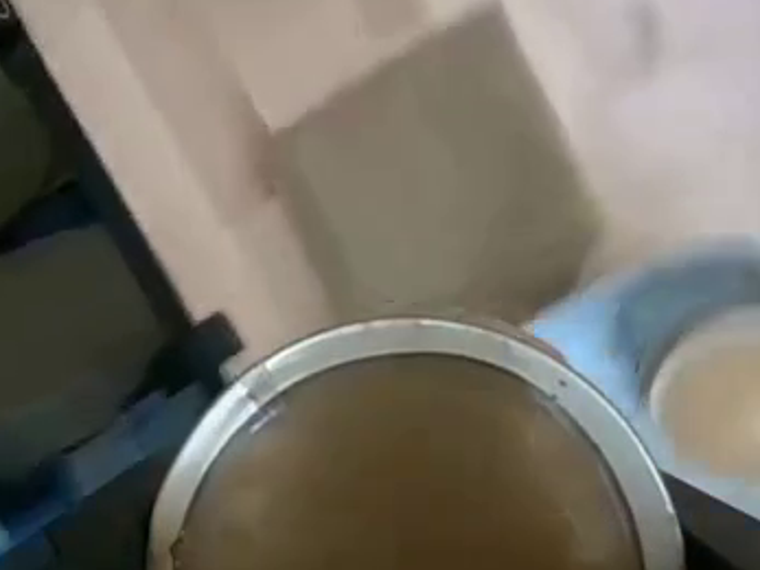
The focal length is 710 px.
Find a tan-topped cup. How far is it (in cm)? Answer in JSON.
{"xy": [412, 549], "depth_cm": 7.5}
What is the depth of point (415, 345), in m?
0.076
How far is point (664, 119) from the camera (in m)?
0.299
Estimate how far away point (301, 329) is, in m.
0.377
